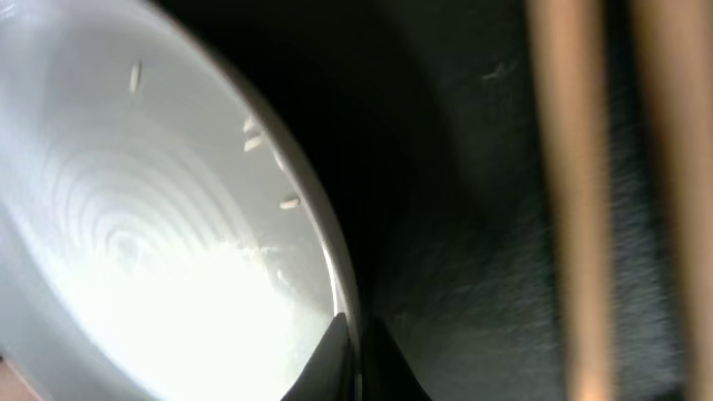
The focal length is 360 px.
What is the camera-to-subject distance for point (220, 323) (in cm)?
13.1

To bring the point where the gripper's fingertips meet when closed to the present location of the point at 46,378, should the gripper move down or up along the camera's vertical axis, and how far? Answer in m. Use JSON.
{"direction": "down", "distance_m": 0.044}

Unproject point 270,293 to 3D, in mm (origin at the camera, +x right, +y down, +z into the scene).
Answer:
(-26, 30, 115)

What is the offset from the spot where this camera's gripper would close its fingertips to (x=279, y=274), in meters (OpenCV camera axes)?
(-0.023, -0.012, 0.016)

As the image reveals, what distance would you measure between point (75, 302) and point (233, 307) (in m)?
0.095

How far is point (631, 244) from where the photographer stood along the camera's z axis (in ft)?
0.243

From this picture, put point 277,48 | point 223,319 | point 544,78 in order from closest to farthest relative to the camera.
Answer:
point 544,78 → point 277,48 → point 223,319

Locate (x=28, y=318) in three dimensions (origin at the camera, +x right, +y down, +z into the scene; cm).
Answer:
(-14.7, 5.4, 16.3)

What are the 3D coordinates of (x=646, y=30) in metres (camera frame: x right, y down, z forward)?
(0.050, -0.029, 0.061)

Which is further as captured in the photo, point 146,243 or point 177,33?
point 146,243

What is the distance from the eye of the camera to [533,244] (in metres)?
0.083

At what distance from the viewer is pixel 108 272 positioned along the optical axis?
0.150 metres

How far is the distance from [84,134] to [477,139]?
0.429 ft

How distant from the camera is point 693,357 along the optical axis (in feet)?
0.255

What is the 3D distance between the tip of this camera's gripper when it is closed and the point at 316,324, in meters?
0.019

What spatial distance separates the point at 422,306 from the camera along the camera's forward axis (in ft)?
0.332

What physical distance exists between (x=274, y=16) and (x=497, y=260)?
80 millimetres

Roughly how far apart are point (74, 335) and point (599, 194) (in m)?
0.212

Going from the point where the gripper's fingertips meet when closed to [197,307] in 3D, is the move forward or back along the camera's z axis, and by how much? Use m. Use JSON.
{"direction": "forward", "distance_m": 0.039}

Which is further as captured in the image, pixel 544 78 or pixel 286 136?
pixel 286 136

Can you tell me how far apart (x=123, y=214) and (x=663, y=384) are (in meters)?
0.169

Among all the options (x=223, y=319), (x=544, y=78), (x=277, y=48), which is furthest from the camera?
(x=223, y=319)

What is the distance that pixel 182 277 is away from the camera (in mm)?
132

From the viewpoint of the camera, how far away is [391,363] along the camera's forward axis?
2.61 inches

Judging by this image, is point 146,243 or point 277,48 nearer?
point 277,48

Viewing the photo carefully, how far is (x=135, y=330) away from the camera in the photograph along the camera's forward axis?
155 millimetres
